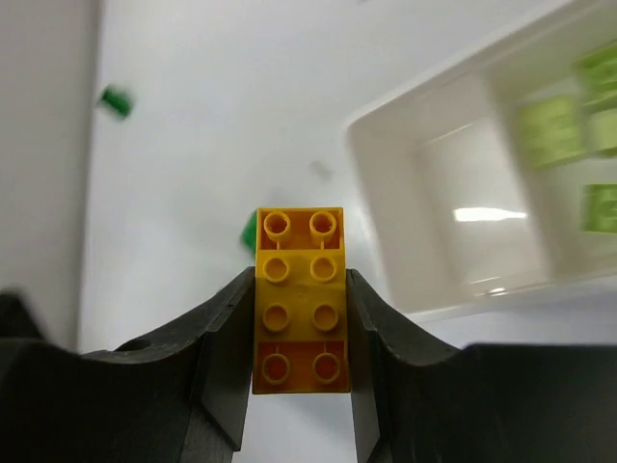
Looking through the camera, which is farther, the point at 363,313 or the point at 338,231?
the point at 338,231

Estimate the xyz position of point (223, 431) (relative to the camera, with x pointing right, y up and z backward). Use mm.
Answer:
(-22, -48, -88)

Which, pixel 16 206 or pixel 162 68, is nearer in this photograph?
pixel 162 68

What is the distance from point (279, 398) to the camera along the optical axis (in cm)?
41.7

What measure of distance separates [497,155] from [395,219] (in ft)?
0.306

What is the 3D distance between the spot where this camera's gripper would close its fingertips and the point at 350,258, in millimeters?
217

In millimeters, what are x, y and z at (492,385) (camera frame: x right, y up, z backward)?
(15, -13, -32)

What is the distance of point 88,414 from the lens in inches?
1.68

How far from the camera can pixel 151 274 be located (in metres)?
0.575

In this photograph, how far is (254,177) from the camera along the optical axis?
0.444m

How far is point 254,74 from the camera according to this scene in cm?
44.7

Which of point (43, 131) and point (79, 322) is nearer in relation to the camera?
point (43, 131)

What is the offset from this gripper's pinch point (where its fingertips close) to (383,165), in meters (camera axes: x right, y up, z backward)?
(0.055, 0.066, -0.132)

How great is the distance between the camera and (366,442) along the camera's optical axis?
83 mm

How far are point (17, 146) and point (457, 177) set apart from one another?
2.341ft

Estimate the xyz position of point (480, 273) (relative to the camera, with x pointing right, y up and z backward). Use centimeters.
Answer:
(12.5, -3.4, -28.9)

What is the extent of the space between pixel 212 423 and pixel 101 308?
709mm

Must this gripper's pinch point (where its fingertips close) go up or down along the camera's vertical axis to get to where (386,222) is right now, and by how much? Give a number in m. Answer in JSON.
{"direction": "up", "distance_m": 0.024}

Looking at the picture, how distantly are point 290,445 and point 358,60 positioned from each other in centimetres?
40.3

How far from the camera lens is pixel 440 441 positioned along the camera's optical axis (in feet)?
0.142

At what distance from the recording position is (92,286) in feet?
2.307

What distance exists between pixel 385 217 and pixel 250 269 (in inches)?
5.65

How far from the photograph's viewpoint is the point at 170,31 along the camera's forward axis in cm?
55.5

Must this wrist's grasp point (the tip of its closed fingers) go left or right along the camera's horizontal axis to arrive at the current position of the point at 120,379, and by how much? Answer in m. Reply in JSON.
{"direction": "left", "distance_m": 0.019}

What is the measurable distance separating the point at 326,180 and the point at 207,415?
319mm

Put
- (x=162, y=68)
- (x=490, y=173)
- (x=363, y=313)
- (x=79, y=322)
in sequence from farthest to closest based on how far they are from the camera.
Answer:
(x=79, y=322) → (x=162, y=68) → (x=490, y=173) → (x=363, y=313)

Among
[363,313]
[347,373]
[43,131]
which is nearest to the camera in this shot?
[363,313]
